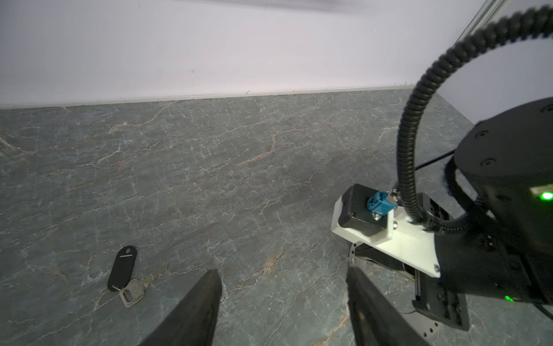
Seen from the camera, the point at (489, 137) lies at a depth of 12 cm.
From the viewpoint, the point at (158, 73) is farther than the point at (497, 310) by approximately 13 cm.
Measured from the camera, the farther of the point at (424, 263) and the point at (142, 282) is the point at (142, 282).
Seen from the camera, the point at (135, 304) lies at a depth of 22 cm.
